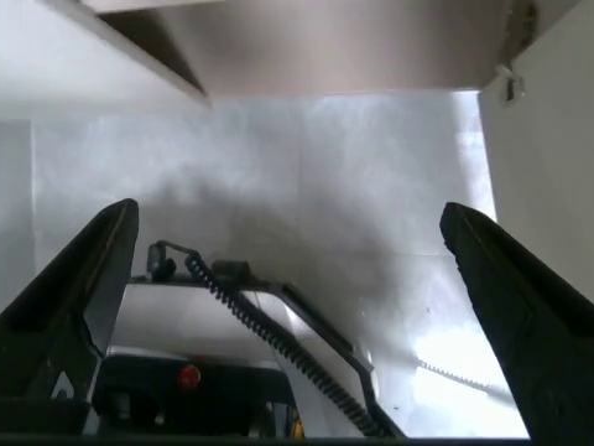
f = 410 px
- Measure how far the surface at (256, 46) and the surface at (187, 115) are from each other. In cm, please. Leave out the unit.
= 23
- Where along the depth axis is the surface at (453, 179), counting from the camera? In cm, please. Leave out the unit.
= 69
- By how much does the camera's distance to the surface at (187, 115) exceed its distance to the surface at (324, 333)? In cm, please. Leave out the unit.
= 24
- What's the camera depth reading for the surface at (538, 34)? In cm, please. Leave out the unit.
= 36
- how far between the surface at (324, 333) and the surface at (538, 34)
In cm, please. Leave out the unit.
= 37
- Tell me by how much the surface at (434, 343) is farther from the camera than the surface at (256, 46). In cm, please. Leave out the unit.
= 13
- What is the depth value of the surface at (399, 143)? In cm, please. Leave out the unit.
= 69
